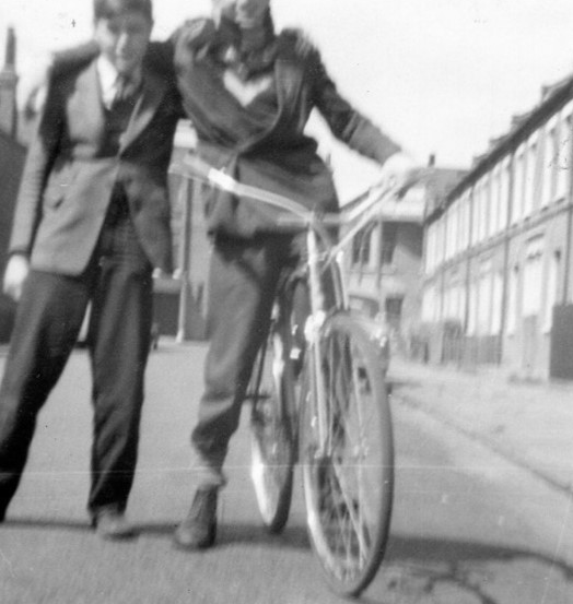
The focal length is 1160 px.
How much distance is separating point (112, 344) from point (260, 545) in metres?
0.63

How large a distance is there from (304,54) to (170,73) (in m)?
0.34

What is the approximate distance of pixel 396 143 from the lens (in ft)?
9.88

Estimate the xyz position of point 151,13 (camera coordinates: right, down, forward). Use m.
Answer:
(-0.32, -0.69, 2.81)

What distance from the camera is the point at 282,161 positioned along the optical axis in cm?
291

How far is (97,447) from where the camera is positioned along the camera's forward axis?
2.83 meters

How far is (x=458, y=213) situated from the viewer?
313 centimetres

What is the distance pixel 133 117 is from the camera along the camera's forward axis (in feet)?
9.28

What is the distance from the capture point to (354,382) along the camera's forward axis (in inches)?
112

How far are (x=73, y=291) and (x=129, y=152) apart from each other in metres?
0.37

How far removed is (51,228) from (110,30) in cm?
50

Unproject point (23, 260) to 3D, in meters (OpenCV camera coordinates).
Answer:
(-0.63, -0.10, 2.81)

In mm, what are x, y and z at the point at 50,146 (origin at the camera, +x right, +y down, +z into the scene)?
(-567, -374, 2826)

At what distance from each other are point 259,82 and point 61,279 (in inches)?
27.0

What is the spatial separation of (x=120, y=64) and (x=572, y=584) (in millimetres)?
1715

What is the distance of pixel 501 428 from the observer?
307 cm

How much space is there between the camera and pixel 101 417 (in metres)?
2.85

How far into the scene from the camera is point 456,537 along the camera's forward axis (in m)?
2.95
